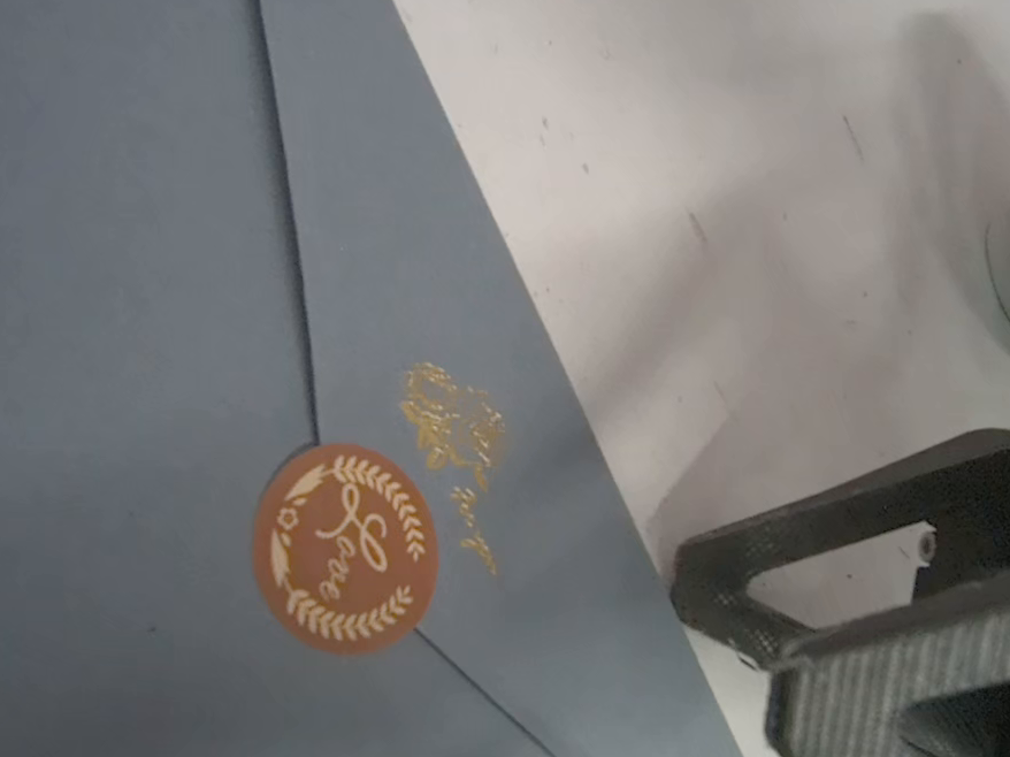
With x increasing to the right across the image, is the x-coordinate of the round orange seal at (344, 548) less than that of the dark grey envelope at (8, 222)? no
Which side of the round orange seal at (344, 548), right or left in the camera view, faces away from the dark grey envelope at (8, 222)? right
